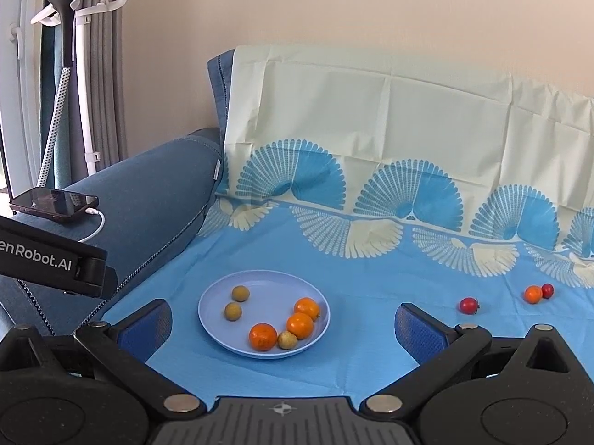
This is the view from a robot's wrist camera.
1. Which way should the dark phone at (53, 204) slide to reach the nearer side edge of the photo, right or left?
Left
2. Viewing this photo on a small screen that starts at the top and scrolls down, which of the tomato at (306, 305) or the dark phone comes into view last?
The tomato
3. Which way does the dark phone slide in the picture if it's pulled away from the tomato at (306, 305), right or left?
Left
